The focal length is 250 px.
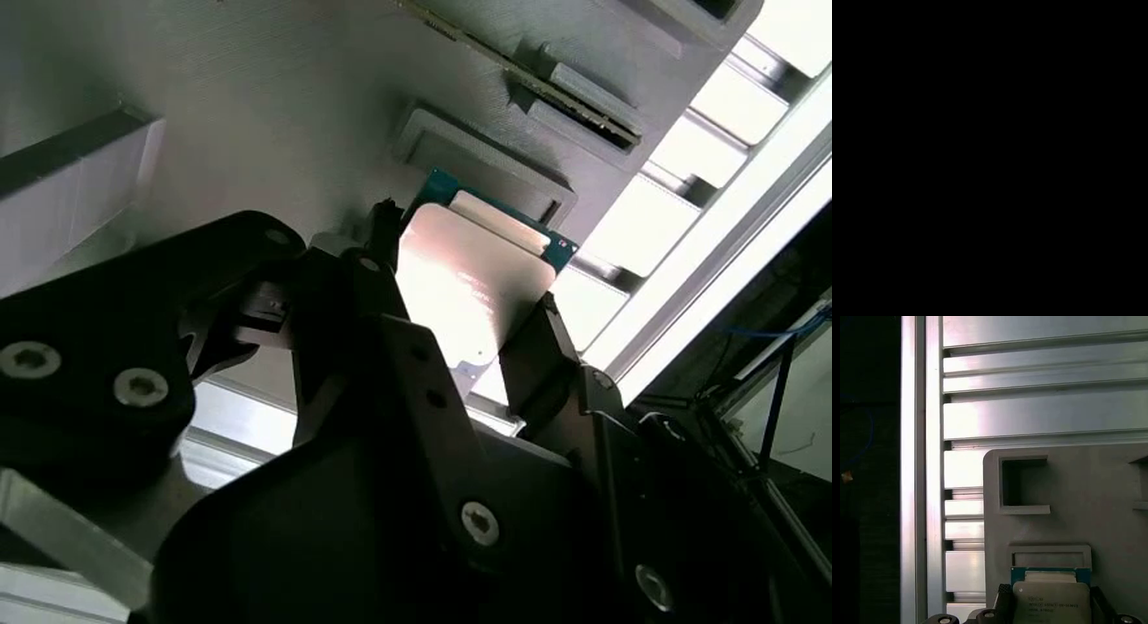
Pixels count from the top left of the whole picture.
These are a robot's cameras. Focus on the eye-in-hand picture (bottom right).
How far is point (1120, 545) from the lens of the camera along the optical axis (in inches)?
5.85

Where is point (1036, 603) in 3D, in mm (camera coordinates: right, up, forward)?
(22, -69, 129)

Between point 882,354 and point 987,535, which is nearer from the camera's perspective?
point 987,535

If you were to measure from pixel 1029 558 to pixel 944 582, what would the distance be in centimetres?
8.1

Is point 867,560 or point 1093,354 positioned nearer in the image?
point 1093,354

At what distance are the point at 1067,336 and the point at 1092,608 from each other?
0.614 ft

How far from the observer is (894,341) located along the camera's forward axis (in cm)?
125.4

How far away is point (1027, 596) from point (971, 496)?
0.09 meters

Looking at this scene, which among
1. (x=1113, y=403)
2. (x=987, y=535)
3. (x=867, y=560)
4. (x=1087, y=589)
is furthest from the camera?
(x=867, y=560)

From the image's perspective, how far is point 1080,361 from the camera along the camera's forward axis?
0.623 ft

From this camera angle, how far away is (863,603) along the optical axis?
3.788ft

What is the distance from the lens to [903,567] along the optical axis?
198 mm

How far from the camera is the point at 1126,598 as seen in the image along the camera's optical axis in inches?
5.81

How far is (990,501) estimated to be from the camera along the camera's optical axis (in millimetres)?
157

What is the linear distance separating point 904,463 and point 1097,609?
16.0 cm

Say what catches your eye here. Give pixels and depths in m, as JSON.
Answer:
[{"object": "grey tray", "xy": [1112, 528], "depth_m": 0.149}]

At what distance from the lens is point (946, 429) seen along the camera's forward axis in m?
0.20

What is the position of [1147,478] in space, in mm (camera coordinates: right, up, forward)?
(95, -5, 149)
